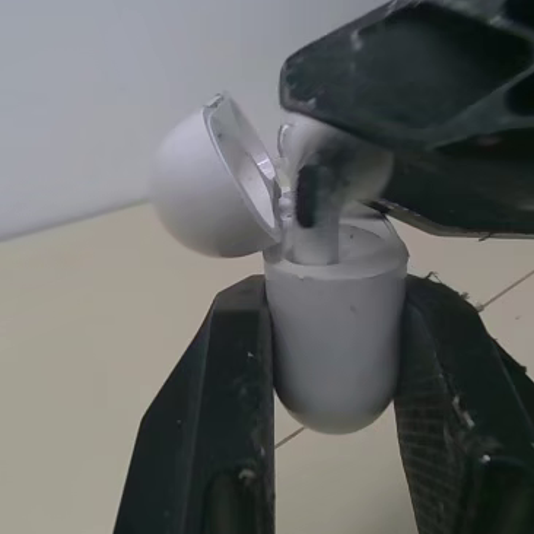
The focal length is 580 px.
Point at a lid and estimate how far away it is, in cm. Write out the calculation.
Location: (213, 183)
Edges: (176, 126), (256, 252)
Size in the image = √((256 - 176)² + (252 - 126)²) = 149 px
Physical size ≈ 1.9 cm
Distance = focal length · physical size / size in the image = 580 · 1.9 / 149 = 7.4 cm
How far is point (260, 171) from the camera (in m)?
0.08
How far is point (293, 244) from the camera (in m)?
0.07
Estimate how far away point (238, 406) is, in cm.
6.3
